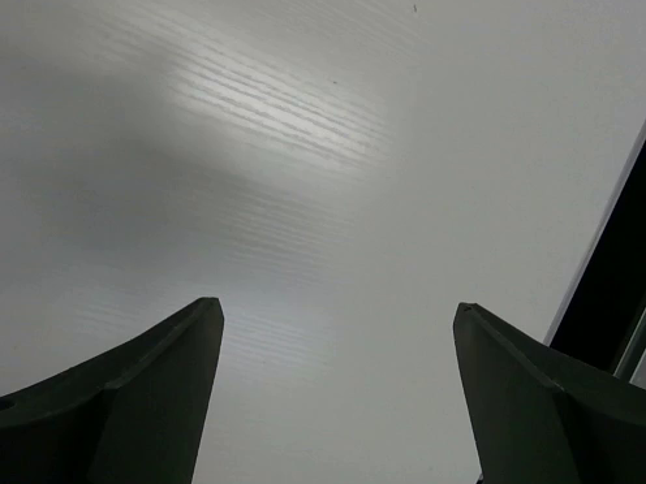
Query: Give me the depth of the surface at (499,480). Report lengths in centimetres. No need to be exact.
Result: Approx. 11 centimeters
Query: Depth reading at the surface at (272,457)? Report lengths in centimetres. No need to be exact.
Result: Approx. 35 centimeters
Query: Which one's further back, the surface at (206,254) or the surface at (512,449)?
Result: The surface at (206,254)
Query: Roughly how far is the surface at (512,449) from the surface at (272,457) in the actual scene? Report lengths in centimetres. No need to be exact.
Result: Approx. 28 centimeters
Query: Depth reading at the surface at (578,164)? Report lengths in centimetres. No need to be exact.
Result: Approx. 36 centimeters
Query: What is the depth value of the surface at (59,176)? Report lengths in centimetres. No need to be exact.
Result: Approx. 26 centimeters
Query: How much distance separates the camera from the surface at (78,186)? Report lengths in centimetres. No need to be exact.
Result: Approx. 26 centimeters
